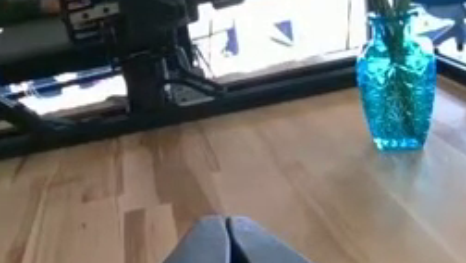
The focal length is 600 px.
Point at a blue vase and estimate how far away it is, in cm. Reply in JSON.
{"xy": [394, 63], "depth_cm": 54.2}
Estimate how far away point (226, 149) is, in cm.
65.6
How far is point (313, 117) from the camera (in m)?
0.699
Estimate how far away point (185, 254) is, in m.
0.088
